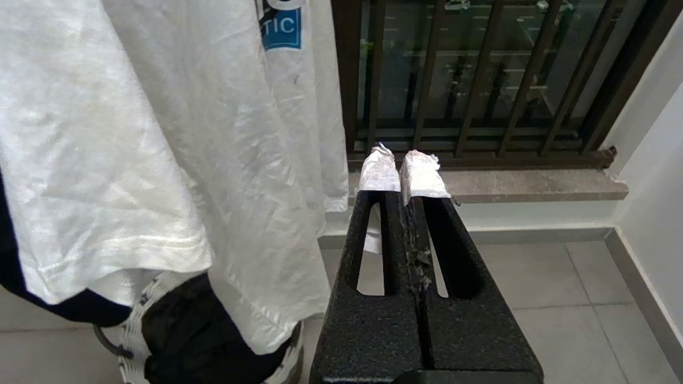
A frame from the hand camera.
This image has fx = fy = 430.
Q: Say how far the spot at pixel 510,256 is from the spot at pixel 570,322. Give it in m. Round it.
A: roughly 0.24 meters
Q: What's the camera depth reading for the spot at pixel 555,381? Give it in m. Round it.
A: roughly 1.06 meters
Q: Hey, which is nearer the camera, the spot at pixel 592,222 or the spot at pixel 585,376?
A: the spot at pixel 585,376
Q: How far is it from the spot at pixel 585,376 over to the spot at pixel 514,289? Give it in m. Round it.
A: roughly 0.28 meters
Q: The spot at pixel 570,322 — depth? Give it in m. Round it.
A: roughly 1.16 meters
Q: What is the depth value of the spot at pixel 514,289? Give it in m. Round it.
A: roughly 1.23 meters
Q: What distance is the spot at pixel 485,154 from the camera at? Give it in m. Round it.
A: roughly 1.18 meters
